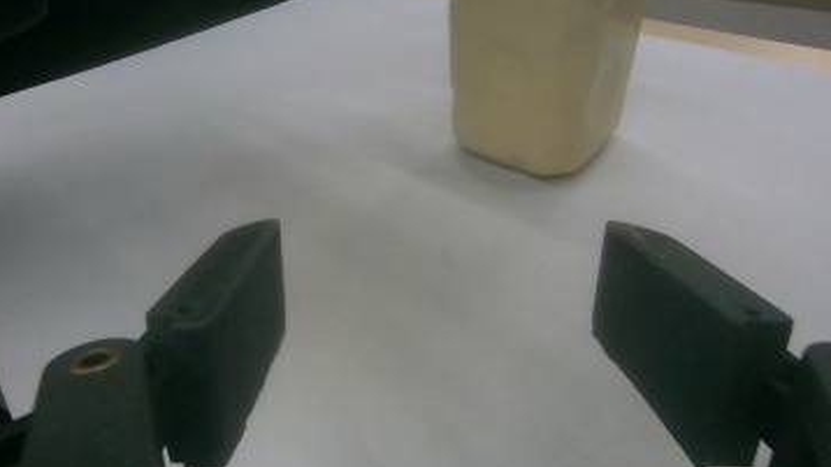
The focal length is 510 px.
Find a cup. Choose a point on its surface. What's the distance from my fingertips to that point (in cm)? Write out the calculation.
Where the fingertips would meet: pixel (433, 247), depth: about 11.2 cm
Cup: pixel (544, 22), depth: about 23.0 cm
Ahead = object depth - fingertip depth = 23.0 - 11.2 = 11.8 cm
Right of the fingertips: about 6.0 cm
Down from the fingertips: about -9.6 cm
Straight-line distance = sqrt(ahead^2 + right^2 + down^2) = sqrt(11.8^2 + 6.0^2 + (-9.6)^2) = 16.4 cm
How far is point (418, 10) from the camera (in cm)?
53.2
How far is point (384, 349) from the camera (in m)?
0.209
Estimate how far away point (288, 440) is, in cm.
18.3
